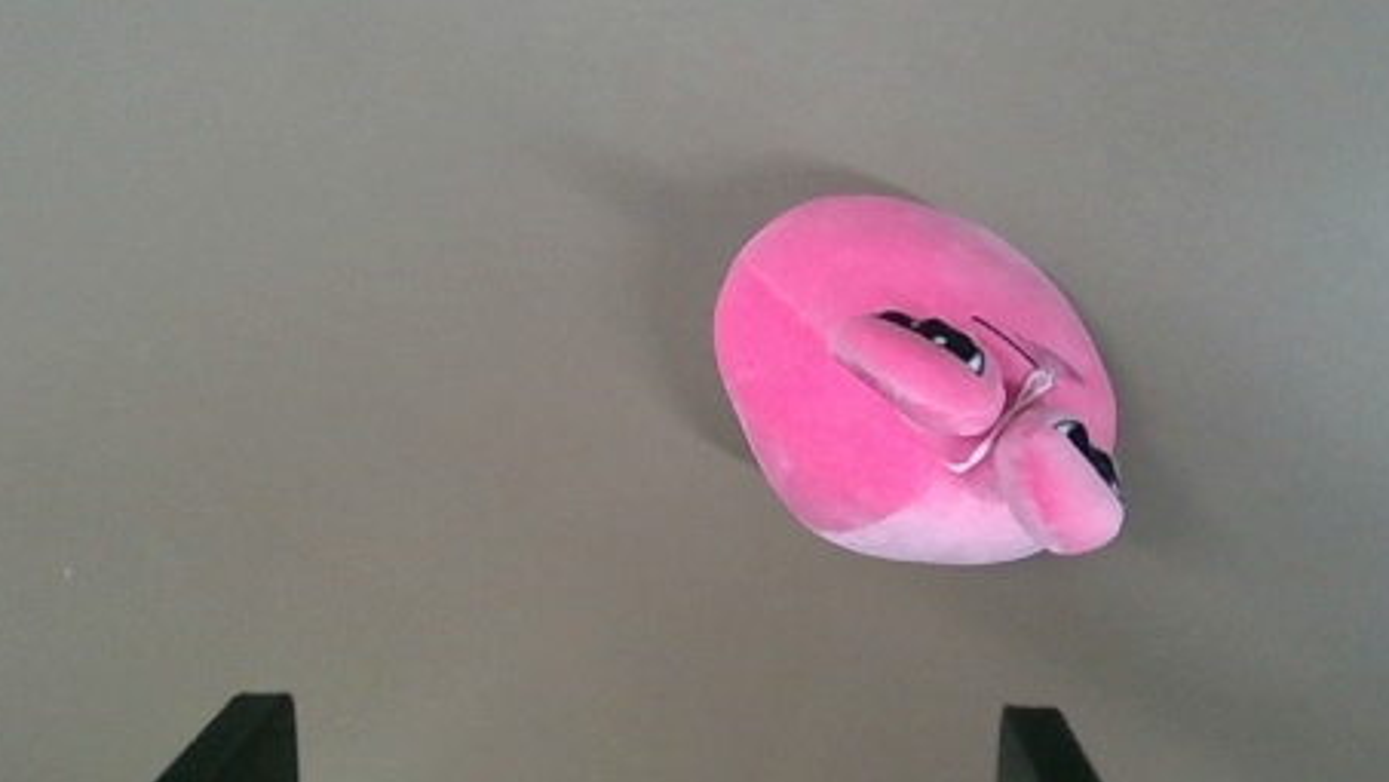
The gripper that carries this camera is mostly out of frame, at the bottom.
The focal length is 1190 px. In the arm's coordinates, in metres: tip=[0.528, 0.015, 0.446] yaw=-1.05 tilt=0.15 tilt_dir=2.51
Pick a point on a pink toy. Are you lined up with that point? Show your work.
Pink toy: at (915, 378)
Spot straight below the gripper: (808, 367)
Gap right in the image: about 0.040 m
Gap up in the image: about 0.008 m
Image right, in the arm's axes = (cos(yaw), sin(yaw)) = (cos(-1.05), sin(-1.05)) = (0.498, -0.867)
Image up, in the arm's axes = (-sin(yaw), cos(yaw)) = (0.867, 0.498)
Move = gap right * image right + gap up * image up = 0.040 * (0.498, -0.867) + 0.008 * (0.867, 0.498) = (0.027, -0.031) m
Goal = tip + move = (0.528, 0.015) + (0.027, -0.031) = (0.555, -0.016) m
Distance to move = sqrt(0.027^2 + (-0.031)^2) = 0.041 m
Lined up (within 0.02 m)? 0.041 >= 0.02, so no
